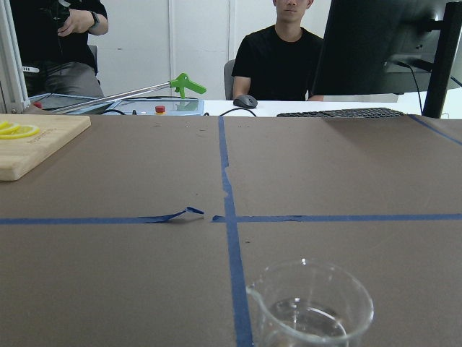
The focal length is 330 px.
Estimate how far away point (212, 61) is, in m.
2.460
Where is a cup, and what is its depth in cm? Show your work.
Position in the image: (313, 305)
Edge pixels: (256, 302), (372, 302)
Span in the image = 372 - 256 = 116 px
Physical span ≈ 7.8 cm
Distance from the camera = focal length × physical span / span in the image = 330 × 7.8 / 116 = 22.2 cm
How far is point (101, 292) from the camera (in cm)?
22.7
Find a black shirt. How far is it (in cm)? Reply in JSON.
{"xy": [279, 66], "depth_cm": 164.3}
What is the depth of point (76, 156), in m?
0.456
